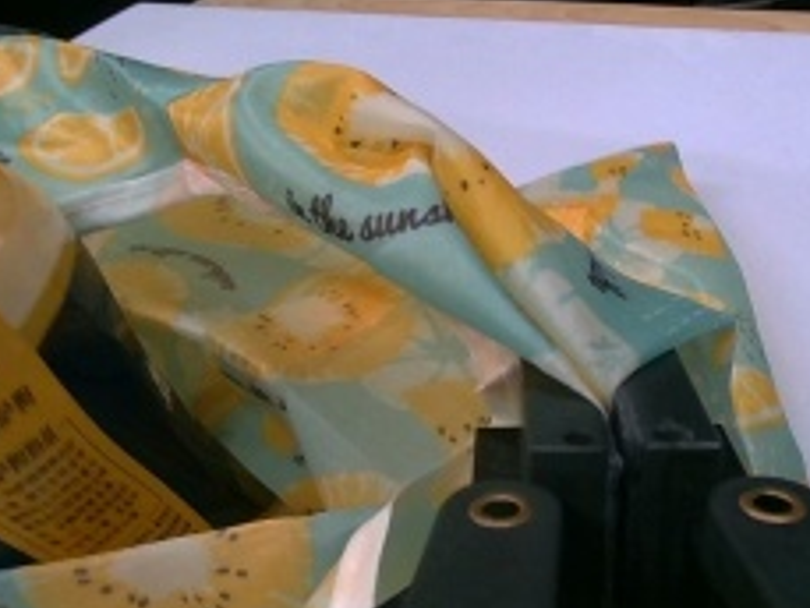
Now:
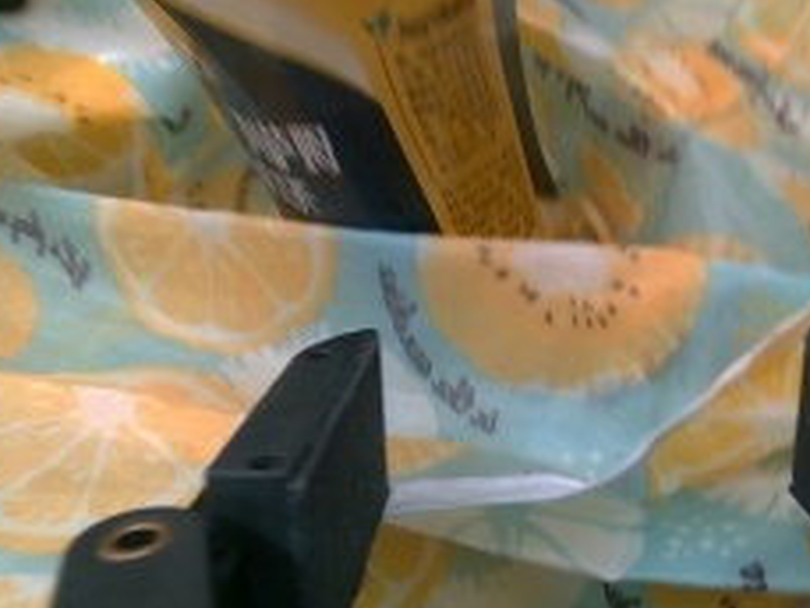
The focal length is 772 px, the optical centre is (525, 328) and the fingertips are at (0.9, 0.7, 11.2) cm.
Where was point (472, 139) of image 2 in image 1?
[107, 527]
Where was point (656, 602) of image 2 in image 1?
out of view
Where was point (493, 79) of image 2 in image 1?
[116, 474]
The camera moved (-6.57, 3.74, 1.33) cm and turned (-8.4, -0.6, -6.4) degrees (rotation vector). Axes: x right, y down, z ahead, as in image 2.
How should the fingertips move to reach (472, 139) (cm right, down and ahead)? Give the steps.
Match in image 1: (107, 527)
Lens distortion: small
Corrected for the turn = (107, 527) rotated by (8.4, 0.6, 6.4) degrees = (114, 364)
Parallax in x = 114 - 472 = -358 px
Pixels from centre = 114 - 525 = -411 px
Depth = (focal length * move right - pixels from centre * move ahead) / parallax = (772 * (-6.57) - (-411) * 1.33) / (-358) = (-5072.04 - (-546.63)) / (-358) = -4525.41 / (-358) = 12.6 cm
Right of the camera = (x - centre x) * depth / focal length = (472 - 525) * 12.6 / 772 = -0.9 cm
Down from the camera = (y - centre y) * depth / focal length = (139 - 328) * 12.6 / 772 = -3.1 cm
From the fingertips = (right, down, depth) - fingertips = (-0.9, -3.1, 12.6) - (0.9, 0.7, 11.2) = (-1.8, -3.8, 1.4) cm
Between the fingers? no
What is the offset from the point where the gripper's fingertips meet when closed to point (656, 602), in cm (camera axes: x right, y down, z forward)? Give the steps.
Match in image 1: out of view, so can't triangulate
Depth ~ 12.9 cm
Right of the camera = (x - centre x) * depth / focal length = (656 - 525) * 12.9 / 772 = 2.2 cm
Down from the camera = (y - centre y) * depth / focal length = (602 - 328) * 12.9 / 772 = 4.6 cm
From the fingertips = (right, down, depth) - fingertips = (2.2, 4.6, 12.9) - (0.9, 0.7, 11.2) = (1.3, 3.9, 1.7) cm
Between the fingers? no
